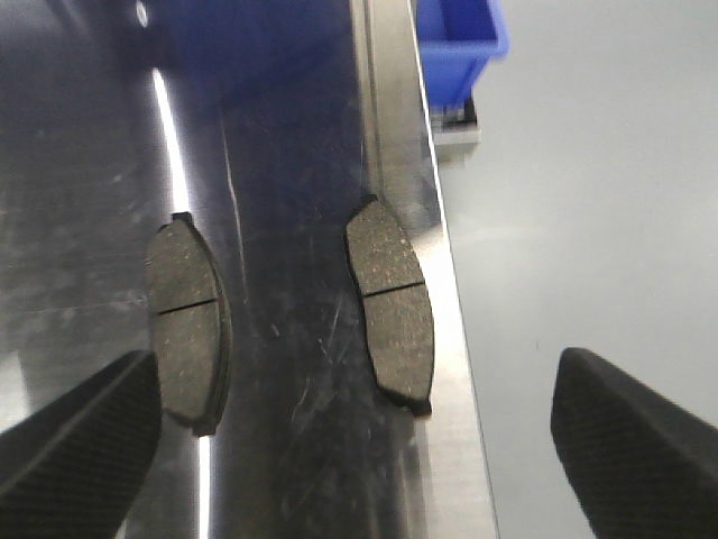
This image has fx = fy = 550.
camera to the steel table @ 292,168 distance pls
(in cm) 31.6 centimeters.
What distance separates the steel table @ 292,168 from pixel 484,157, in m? 0.914 meters.
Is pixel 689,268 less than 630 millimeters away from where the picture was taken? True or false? False.
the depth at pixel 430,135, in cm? 32.2 centimeters.
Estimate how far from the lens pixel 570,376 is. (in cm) 10.6 centimeters.
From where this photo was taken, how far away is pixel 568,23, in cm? 125.8 centimeters.
